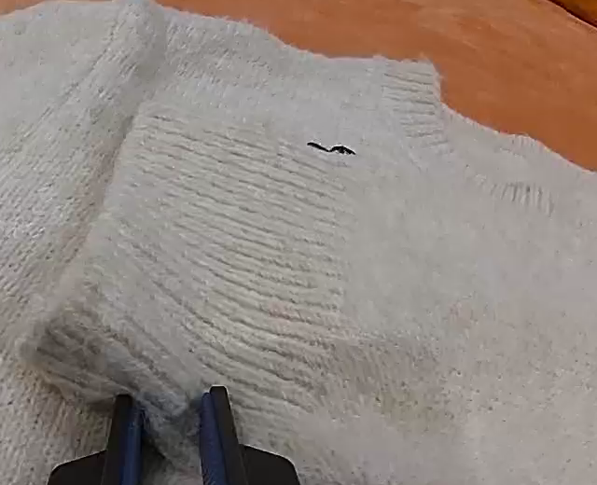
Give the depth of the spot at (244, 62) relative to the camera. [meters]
0.208 m.

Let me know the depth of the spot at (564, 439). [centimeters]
13.7 cm.

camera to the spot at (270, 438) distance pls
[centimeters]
11.0 cm.

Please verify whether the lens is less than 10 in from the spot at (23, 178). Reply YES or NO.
YES.

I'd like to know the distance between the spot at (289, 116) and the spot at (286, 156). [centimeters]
2.5 cm.

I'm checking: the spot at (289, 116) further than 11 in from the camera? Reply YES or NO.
NO.

